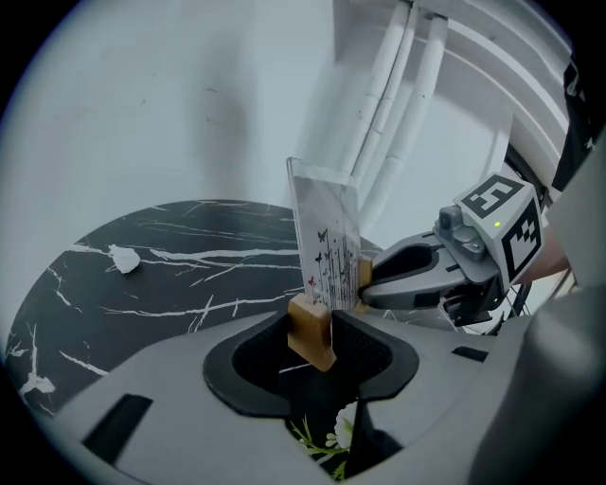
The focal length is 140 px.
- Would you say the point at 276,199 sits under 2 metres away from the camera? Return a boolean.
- True
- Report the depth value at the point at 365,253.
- 34.8 centimetres
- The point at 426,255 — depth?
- 13.6 centimetres
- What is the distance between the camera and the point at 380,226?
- 70.4 centimetres
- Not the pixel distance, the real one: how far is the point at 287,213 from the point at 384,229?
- 57.9 centimetres
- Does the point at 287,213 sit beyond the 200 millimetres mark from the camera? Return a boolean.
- True
